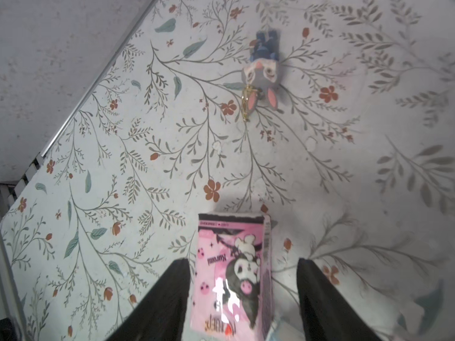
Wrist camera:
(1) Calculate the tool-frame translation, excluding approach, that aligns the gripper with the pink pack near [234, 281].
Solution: left 6 millimeters, down 39 millimeters
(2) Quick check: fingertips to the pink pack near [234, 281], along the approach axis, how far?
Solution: 23 millimeters
